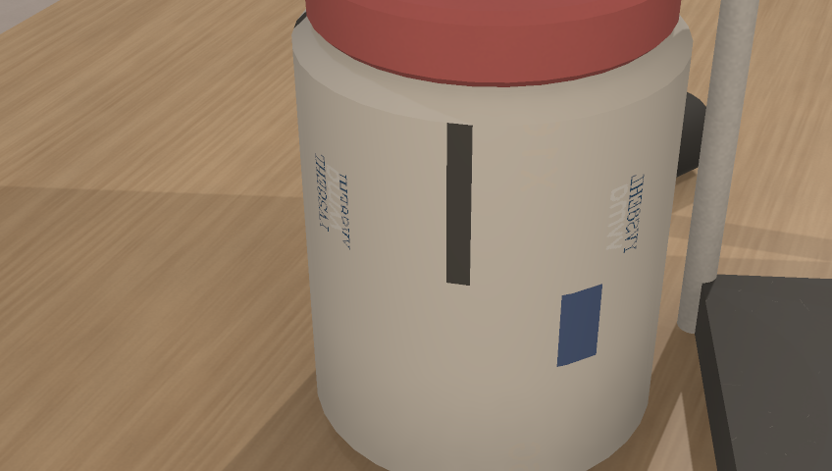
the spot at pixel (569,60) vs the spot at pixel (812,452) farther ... The spot at pixel (812,452).
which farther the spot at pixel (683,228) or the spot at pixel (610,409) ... The spot at pixel (683,228).
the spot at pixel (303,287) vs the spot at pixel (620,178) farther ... The spot at pixel (303,287).
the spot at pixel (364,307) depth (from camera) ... 25.7 centimetres.
